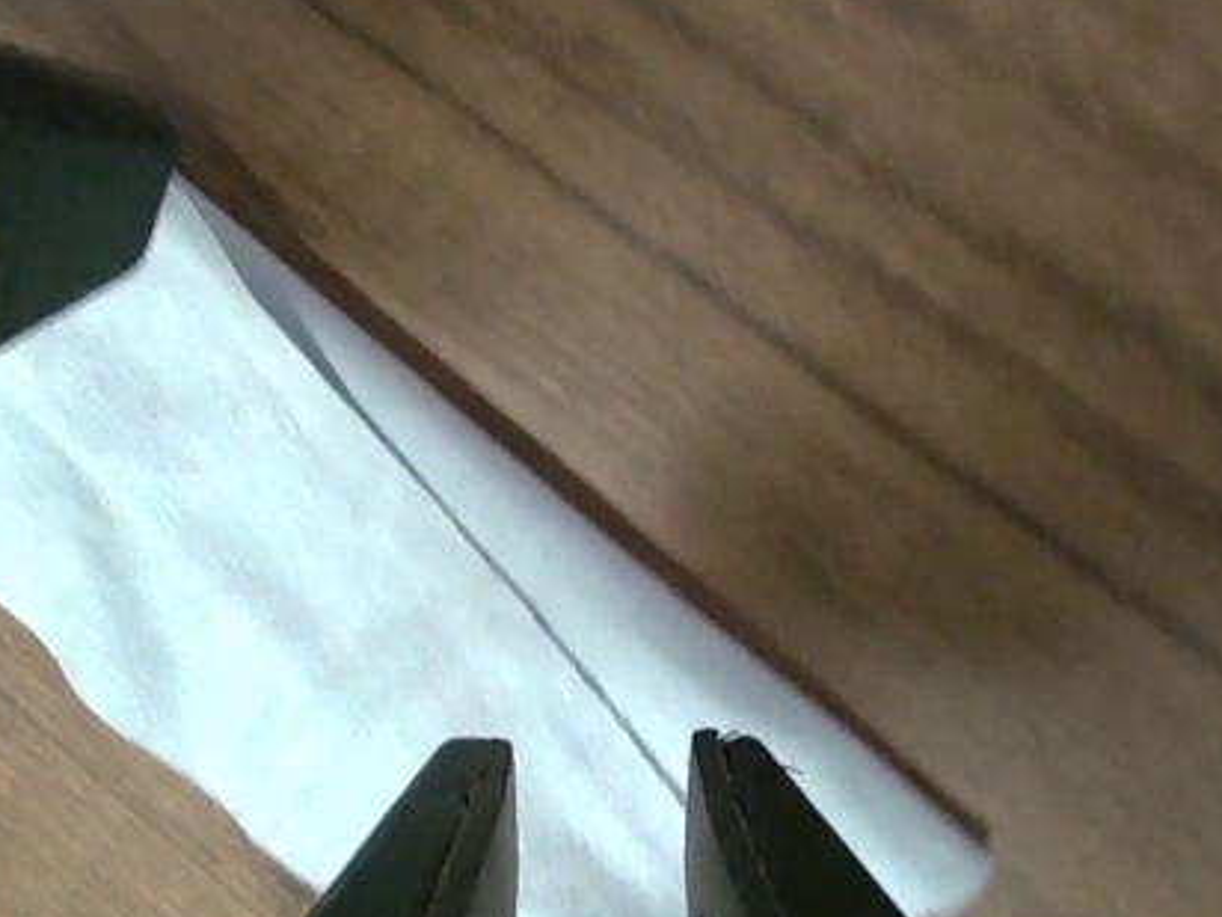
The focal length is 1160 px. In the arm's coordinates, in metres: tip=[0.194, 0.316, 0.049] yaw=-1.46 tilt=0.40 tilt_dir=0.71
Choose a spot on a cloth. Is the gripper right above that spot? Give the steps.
Cloth: pixel (271, 556)
Spot straight below the gripper: (669, 663)
Gap right in the picture ≈ -0.048 m
Gap up in the picture ≈ 0.009 m
Picture right, in the arm's axes = (cos(yaw), sin(yaw)) = (cos(-1.46), sin(-1.46)) = (0.111, -0.994)
Picture up, in the arm's axes = (-sin(yaw), cos(yaw)) = (0.994, 0.111)
Move = gap right × picture right + gap up × picture up = -0.048 × (0.111, -0.994) + 0.009 × (0.994, 0.111) = (0.004, 0.049) m
Target = tip + move = (0.194, 0.316) + (0.004, 0.049) = (0.198, 0.365) m
Length of the move = √(0.004² + 0.049²) = 0.049 m
Lined up (within 0.02 m)? 0.049 ≥ 0.02, so no
